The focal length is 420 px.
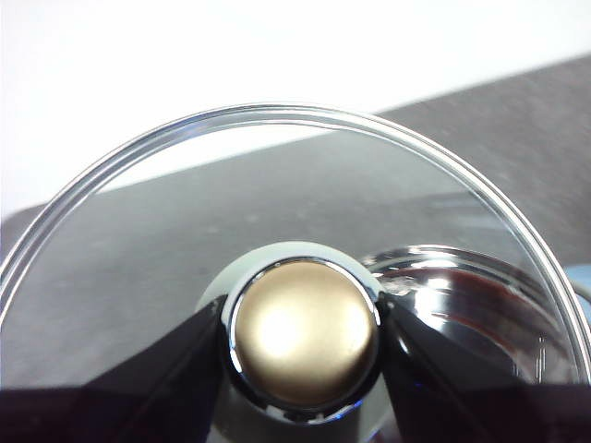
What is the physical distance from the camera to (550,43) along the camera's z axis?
2.733ft

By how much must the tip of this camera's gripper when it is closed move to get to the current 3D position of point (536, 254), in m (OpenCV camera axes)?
(0.091, -0.014, 0.031)

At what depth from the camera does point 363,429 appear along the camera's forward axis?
117mm

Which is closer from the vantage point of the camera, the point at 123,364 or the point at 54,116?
the point at 123,364

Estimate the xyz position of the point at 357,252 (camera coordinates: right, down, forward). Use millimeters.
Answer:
(80, 44, 608)

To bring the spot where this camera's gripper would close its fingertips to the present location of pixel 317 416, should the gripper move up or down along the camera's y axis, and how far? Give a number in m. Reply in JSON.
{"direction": "down", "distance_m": 0.018}

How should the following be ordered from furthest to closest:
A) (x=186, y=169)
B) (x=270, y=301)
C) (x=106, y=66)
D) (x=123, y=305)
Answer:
(x=186, y=169), (x=106, y=66), (x=123, y=305), (x=270, y=301)

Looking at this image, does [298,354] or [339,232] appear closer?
[298,354]

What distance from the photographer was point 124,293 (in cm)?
60.8

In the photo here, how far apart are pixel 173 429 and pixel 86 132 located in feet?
2.444

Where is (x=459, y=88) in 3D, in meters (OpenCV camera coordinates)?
(0.316, -0.270, 0.849)

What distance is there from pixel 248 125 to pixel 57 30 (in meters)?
0.600

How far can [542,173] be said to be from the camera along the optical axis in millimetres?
676

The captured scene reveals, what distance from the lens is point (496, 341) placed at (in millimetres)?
399

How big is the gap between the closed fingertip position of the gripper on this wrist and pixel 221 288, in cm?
2.7

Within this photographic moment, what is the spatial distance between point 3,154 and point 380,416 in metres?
0.797

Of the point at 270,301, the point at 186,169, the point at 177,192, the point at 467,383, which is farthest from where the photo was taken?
the point at 186,169

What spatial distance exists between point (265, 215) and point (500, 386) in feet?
2.068

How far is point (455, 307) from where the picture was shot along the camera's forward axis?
0.410 metres

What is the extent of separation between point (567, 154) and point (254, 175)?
53.7cm

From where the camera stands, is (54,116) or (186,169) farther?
(186,169)

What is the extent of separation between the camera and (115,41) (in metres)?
0.650

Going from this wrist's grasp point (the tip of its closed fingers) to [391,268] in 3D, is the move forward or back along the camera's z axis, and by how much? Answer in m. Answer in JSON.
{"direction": "forward", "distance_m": 0.275}

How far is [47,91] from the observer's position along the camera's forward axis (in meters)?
0.665

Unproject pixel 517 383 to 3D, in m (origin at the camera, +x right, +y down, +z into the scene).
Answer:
(0.041, 0.031, 0.081)

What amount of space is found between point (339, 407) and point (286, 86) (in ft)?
2.380

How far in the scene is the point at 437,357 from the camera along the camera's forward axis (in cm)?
8.9
